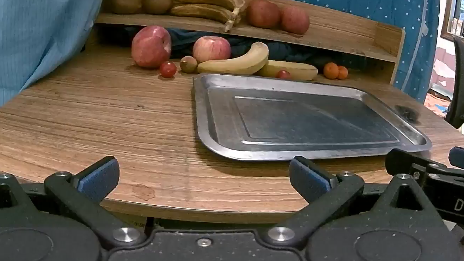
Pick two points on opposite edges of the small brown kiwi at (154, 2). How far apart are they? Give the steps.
Physical span ~ 6.2 cm
Opposite edges: (141, 2), (172, 2)
Span in the image = 172 - 141 = 31 px
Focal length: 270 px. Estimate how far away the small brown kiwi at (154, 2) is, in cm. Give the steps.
Distance = focal length * physical span / span in the image = 270 * 6.2 / 31 = 54.0 cm
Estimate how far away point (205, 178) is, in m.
0.190
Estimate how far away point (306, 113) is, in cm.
31.9
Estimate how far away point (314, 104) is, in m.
0.346
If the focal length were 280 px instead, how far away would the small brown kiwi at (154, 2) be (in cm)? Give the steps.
Distance = focal length * physical span / span in the image = 280 * 6.2 / 31 = 56.0 cm
